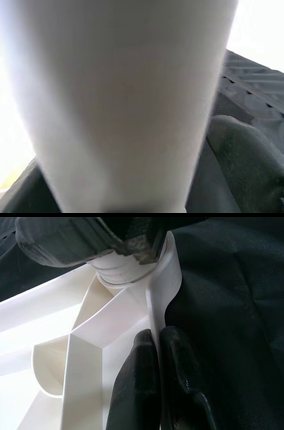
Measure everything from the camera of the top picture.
In the real scene, the leg seen at [119, 102] and the spot at pixel [76, 139] are separated by 21 mm, point to point.
Looking through the camera, the leg seen at [119, 102] is about 58 mm away.
The range from the camera to the spot at pixel [120, 151] is 62 mm.
Looking through the camera, the spot at pixel [165, 149] is about 68 mm away.
The segment joining the spot at pixel [165, 149] and the spot at pixel [165, 17] has a length of 49 mm.
